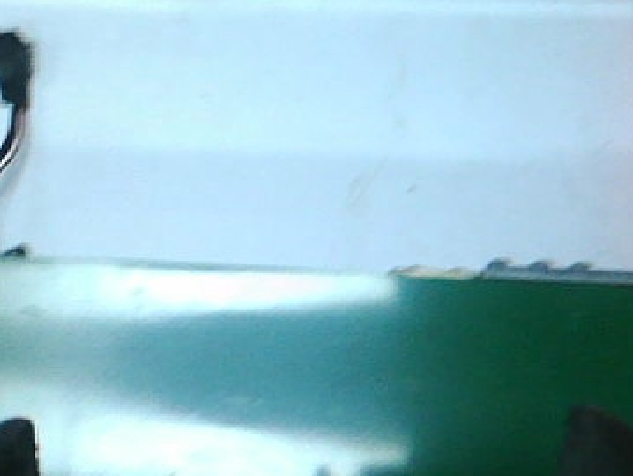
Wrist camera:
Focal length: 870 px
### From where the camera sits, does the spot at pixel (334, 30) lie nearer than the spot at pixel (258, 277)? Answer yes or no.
No.

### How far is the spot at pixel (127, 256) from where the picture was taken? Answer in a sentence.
The distance from the camera to the spot at pixel (127, 256) is 39.2 cm.

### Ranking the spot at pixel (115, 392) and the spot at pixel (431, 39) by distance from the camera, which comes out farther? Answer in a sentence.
Out of the spot at pixel (115, 392) and the spot at pixel (431, 39), the one further from the camera is the spot at pixel (431, 39).

